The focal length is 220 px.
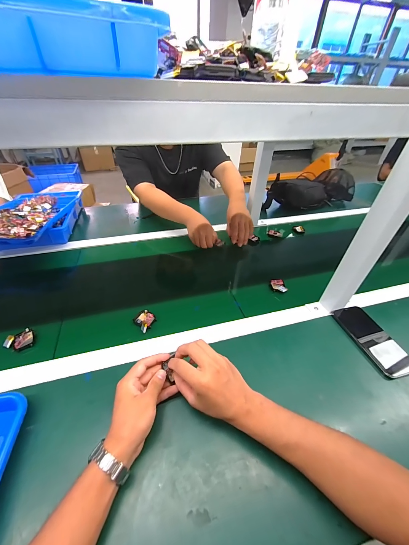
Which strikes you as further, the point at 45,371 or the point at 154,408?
the point at 45,371

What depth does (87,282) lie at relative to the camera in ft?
3.653

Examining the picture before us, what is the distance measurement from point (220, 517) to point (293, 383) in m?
0.224

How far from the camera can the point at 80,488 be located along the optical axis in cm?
25.2

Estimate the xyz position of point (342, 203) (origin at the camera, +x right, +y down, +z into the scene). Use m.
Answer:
(0.629, -0.321, 1.026)

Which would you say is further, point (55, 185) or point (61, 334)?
point (55, 185)

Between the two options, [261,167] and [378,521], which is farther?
[261,167]

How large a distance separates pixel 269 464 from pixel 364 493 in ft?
0.367

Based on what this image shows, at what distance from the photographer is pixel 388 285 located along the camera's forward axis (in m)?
1.277

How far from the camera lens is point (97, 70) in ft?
0.622

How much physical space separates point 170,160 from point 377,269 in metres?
1.279

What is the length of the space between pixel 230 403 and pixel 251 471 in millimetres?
101

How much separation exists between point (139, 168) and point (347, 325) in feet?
2.717

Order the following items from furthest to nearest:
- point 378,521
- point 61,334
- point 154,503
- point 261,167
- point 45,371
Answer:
point 261,167 > point 45,371 > point 61,334 > point 154,503 > point 378,521

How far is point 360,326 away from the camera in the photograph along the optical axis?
493mm

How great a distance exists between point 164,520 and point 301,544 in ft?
0.541

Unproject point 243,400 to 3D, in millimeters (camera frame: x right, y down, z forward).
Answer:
(54, 181, 317)

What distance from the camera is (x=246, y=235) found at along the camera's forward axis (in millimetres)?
714

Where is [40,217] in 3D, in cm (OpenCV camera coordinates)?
(-51.9, -17.6, 66.6)

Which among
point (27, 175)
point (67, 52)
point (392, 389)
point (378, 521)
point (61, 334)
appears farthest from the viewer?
point (27, 175)

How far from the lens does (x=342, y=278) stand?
487 millimetres

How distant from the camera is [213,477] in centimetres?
30.7

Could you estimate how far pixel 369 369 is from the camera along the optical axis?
434 mm
